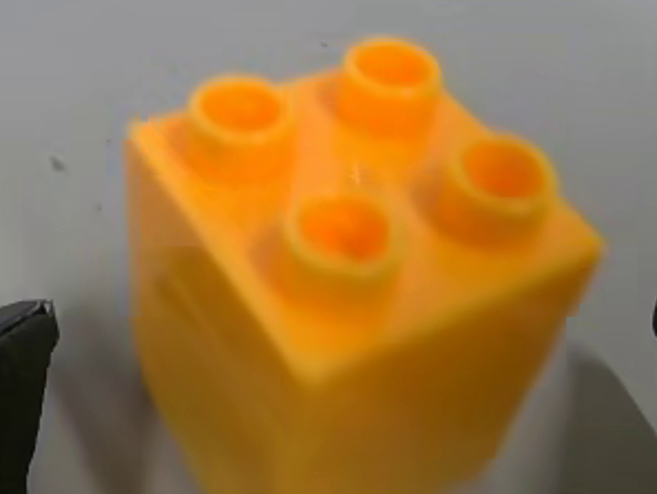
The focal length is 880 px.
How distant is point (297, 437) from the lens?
7.5 cm

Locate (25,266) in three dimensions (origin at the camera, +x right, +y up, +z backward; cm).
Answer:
(-4.0, -0.3, -11.4)

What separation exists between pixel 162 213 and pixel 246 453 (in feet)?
0.079

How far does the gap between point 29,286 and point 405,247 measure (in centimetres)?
5.7

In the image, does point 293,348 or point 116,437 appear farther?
point 116,437

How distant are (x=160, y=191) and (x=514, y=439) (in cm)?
5.4

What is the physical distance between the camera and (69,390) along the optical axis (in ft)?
0.341

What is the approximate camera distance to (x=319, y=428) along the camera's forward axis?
0.076 m

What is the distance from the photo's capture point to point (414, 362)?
7.7cm

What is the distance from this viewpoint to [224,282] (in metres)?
0.075

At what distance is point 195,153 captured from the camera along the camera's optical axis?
0.264ft

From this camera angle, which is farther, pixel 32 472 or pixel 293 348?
pixel 32 472

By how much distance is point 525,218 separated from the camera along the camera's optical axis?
78mm

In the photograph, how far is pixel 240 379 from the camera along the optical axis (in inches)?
3.14

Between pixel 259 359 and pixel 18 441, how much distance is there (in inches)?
1.26

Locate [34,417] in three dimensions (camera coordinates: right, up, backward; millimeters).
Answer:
(-33, -19, -94)

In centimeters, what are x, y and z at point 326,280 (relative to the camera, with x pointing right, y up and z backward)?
(0.0, -0.3, -7.0)

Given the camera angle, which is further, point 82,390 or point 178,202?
point 82,390

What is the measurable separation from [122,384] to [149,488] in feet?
0.048

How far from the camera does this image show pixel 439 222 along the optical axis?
0.080m
